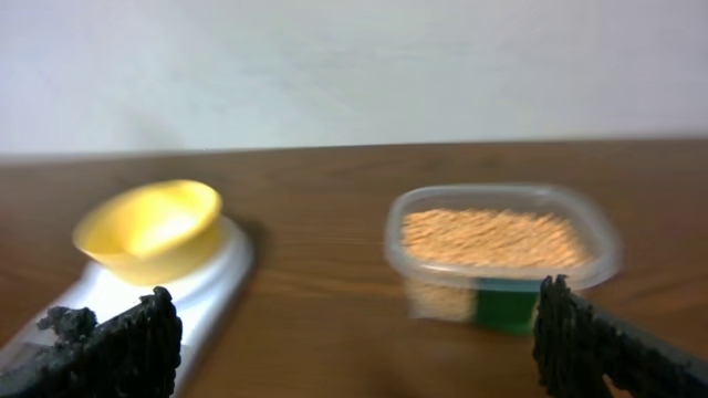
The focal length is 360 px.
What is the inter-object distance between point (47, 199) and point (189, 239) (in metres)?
0.523

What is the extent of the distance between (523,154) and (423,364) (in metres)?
0.375

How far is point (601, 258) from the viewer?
0.779 feet

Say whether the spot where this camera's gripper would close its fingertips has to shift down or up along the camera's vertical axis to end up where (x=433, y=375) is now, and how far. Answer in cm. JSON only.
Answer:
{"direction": "down", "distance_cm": 9.3}

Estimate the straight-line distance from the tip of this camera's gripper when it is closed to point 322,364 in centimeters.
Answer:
20.6

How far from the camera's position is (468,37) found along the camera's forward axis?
1.707ft

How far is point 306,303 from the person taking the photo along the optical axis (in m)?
0.333

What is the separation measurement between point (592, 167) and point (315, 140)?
0.420m

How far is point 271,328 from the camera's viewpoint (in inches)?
12.34

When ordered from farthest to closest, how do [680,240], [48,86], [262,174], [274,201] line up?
[48,86] → [262,174] → [274,201] → [680,240]

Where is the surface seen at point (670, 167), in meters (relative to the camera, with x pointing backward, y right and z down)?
(-0.447, 0.403, -0.038)

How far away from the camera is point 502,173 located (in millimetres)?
486

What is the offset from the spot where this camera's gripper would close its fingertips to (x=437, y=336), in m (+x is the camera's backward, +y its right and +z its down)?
(-0.189, 0.069, 0.075)

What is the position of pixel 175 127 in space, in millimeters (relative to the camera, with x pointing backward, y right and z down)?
(-662, -324, -129)

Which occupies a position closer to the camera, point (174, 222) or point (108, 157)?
point (174, 222)

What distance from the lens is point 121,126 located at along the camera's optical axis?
67.7cm

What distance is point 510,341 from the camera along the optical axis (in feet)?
0.888

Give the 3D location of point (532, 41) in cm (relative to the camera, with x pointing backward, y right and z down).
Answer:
(-51.3, 26.2, -22.5)

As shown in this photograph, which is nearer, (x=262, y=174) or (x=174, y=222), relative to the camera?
(x=174, y=222)

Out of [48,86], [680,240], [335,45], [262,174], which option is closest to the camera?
[680,240]

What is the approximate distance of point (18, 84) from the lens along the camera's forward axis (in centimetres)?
66.3

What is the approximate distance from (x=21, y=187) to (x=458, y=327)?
33.19 inches

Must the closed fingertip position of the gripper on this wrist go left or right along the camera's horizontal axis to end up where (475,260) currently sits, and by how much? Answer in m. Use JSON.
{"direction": "right", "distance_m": 0.094}

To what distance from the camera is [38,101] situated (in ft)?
2.215

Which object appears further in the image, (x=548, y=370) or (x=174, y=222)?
(x=174, y=222)

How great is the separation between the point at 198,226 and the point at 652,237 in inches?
16.72

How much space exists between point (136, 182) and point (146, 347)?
0.645m
